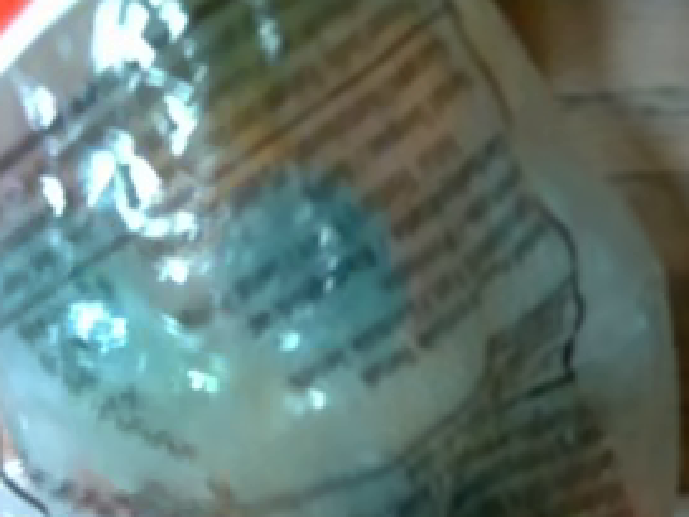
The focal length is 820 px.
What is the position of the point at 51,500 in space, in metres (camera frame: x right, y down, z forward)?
(-0.027, 0.022, 0.074)

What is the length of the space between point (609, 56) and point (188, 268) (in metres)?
0.041

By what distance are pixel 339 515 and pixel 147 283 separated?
2.4cm

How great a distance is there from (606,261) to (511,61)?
0.72 inches

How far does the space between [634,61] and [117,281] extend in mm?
48

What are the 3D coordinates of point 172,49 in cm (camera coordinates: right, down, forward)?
(-1.3, -1.5, 6.3)

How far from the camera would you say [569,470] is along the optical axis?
65 mm

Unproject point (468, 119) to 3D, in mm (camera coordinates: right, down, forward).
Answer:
(10, -11, 63)

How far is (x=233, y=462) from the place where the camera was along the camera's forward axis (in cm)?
6.6

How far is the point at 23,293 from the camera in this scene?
0.069 metres

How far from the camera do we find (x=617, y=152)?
7.5cm

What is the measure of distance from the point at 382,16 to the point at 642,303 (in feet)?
0.103

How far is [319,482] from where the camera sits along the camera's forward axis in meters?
0.064

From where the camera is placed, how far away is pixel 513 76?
0.068 m

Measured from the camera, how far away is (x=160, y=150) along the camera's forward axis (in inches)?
2.53

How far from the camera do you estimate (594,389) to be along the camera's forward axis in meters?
0.065

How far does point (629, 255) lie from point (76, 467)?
51mm

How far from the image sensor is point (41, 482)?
0.074 m
